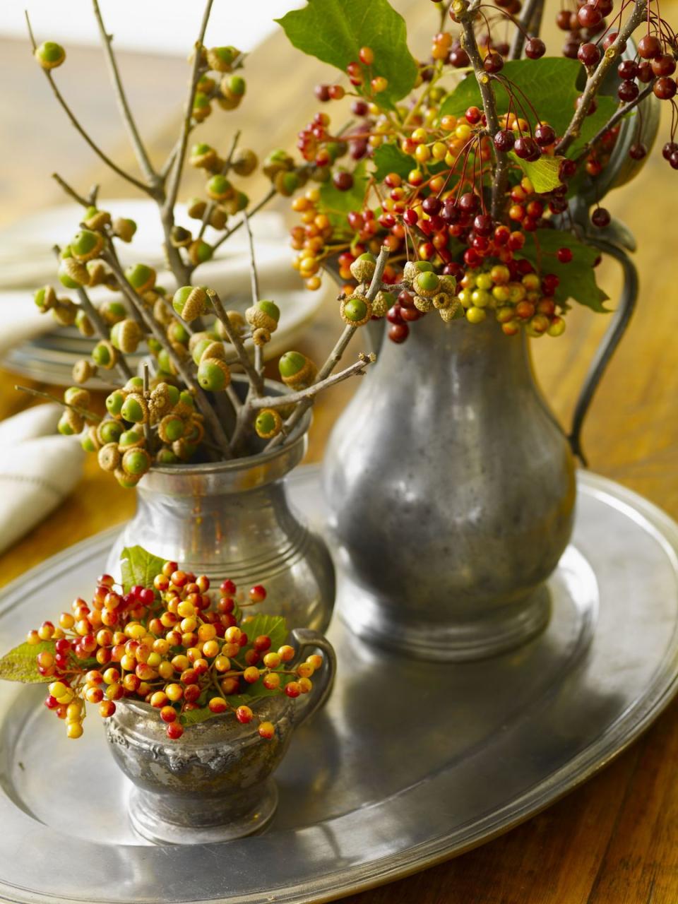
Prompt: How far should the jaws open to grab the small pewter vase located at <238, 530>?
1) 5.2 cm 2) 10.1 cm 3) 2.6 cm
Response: 2

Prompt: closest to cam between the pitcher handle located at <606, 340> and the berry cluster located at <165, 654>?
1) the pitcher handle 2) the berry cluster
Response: 2

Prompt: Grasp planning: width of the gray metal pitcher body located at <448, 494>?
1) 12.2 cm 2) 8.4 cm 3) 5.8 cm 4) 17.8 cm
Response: 1

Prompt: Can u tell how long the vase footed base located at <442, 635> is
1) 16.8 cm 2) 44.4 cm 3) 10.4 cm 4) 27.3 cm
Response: 3

